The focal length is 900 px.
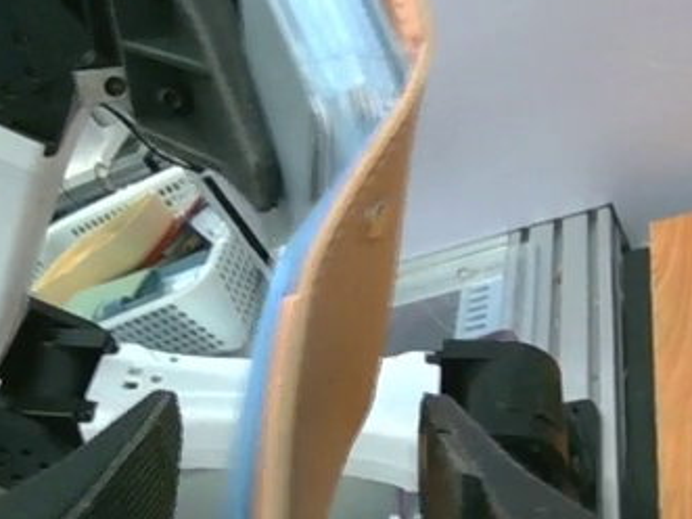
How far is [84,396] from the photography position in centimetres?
48.8

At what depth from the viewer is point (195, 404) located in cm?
48.2

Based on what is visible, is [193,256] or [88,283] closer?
[193,256]

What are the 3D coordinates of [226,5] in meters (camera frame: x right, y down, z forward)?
(-0.025, -0.053, 0.191)

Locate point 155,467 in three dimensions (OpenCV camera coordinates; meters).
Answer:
(-0.027, 0.030, 0.128)

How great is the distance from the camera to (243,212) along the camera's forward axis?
0.794 m

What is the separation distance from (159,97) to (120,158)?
3.234 ft

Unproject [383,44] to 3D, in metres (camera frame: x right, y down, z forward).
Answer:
(0.006, -0.032, 0.136)

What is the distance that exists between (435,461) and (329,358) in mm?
23

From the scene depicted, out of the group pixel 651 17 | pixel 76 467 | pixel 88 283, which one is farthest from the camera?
pixel 88 283

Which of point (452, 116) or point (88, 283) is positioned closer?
point (452, 116)

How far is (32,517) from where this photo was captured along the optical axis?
0.090 m

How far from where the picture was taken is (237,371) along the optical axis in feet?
1.601

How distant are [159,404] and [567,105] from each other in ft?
2.010

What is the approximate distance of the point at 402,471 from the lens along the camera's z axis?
473 millimetres

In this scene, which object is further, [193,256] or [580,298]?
[193,256]

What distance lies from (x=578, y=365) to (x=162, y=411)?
1.804 feet

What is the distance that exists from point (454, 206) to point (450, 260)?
0.160ft

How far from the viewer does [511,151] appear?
0.738 metres

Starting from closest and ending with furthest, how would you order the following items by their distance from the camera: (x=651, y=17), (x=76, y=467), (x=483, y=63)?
(x=76, y=467)
(x=651, y=17)
(x=483, y=63)

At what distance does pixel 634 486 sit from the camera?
561 millimetres

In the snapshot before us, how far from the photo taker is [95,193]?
1.222 m

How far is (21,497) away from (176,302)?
718 mm
